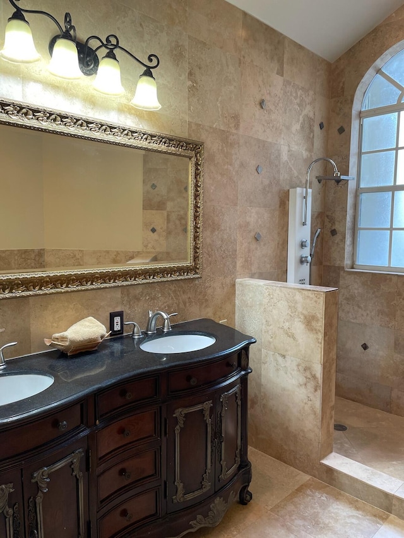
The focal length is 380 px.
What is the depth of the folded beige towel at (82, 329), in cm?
167.4
